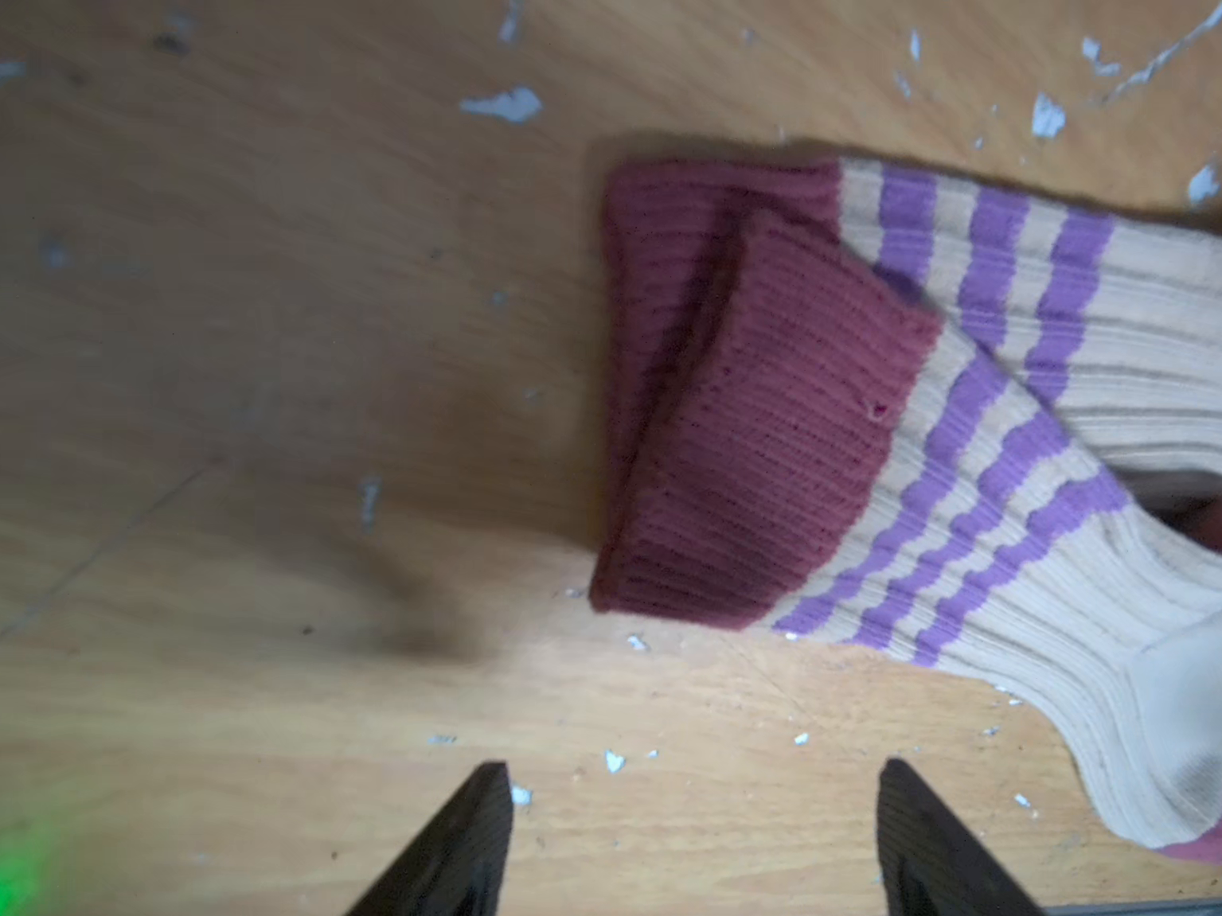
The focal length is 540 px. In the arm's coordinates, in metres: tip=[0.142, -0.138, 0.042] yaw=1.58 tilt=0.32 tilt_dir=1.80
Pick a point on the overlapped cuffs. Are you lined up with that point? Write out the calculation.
Overlapped cuffs: pixel (758, 463)
Spot straight below the gripper: (625, 642)
Gap right in the image ≈ 0.023 m
Gap up in the image ≈ 0.046 m
Image right, in the arm's axes = (cos(yaw), sin(yaw)) = (cos(1.58), sin(1.58)) = (-0.009, 1.000)
Image up, in the arm's axes = (-sin(yaw), cos(yaw)) = (-1.000, -0.009)
Move = gap right × image right + gap up × image up = 0.023 × (-0.009, 1.000) + 0.046 × (-1.000, -0.009) = (-0.046, 0.023) m
Goal = tip + move = (0.142, -0.138) + (-0.046, 0.023) = (0.096, -0.115) m
Length of the move = √((-0.046)² + 0.023²) = 0.051 m
Lined up (within 0.02 m)? 0.051 ≥ 0.02, so no
